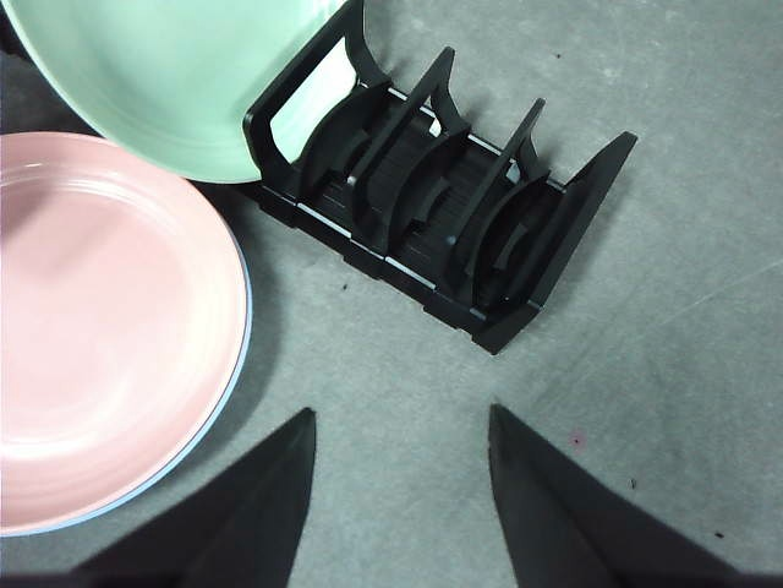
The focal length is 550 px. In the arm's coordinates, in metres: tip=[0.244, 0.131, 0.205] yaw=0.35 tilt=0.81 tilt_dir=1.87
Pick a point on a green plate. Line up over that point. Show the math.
Green plate: pixel (170, 74)
Going straight down, the gripper lands at: (379, 496)
Offset right in the picture ≈ -0.118 m
Offset up in the picture ≈ 0.202 m
Picture right, in the arm's axes = (cos(yaw), sin(yaw)) = (cos(0.35), sin(0.35)) = (0.939, 0.343)
Picture up, in the arm's axes = (-sin(yaw), cos(yaw)) = (-0.343, 0.939)
Move = offset right · picture right + offset up · picture up = -0.118 · (0.939, 0.343) + 0.202 · (-0.343, 0.939) = (-0.180, 0.149) m
New position = tip + move = (0.244, 0.131) + (-0.180, 0.149) = (0.064, 0.280) m
Length of the move = √((-0.180)² + 0.149²) = 0.234 m
Lined up already (within 0.02 m)? 0.234 ≥ 0.02, so no
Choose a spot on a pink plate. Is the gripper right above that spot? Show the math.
Pink plate: pixel (97, 330)
Going straight down, the gripper lands at: (379, 496)
Offset right in the picture ≈ -0.155 m
Offset up in the picture ≈ 0.081 m
Picture right, in the arm's axes = (cos(yaw), sin(yaw)) = (cos(0.35), sin(0.35)) = (0.939, 0.343)
Picture up, in the arm's axes = (-sin(yaw), cos(yaw)) = (-0.343, 0.939)
Move = offset right · picture right + offset up · picture up = -0.155 · (0.939, 0.343) + 0.081 · (-0.343, 0.939) = (-0.173, 0.023) m
New position = tip + move = (0.244, 0.131) + (-0.173, 0.023) = (0.071, 0.154) m
Length of the move = √((-0.173)² + 0.023²) = 0.175 m
Lined up (within 0.02 m)? 0.175 ≥ 0.02, so no
